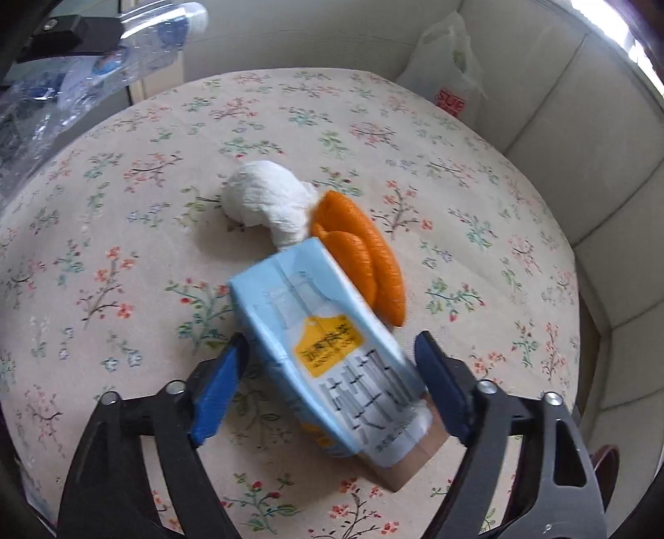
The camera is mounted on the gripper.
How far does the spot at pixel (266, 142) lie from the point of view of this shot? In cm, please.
20 cm
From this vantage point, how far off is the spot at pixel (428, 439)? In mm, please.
92 mm
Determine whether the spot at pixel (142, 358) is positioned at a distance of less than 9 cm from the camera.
nope
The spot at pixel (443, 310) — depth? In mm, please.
163 mm
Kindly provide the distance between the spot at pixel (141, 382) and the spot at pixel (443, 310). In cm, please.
20 cm
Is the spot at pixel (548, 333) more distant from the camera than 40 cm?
nope
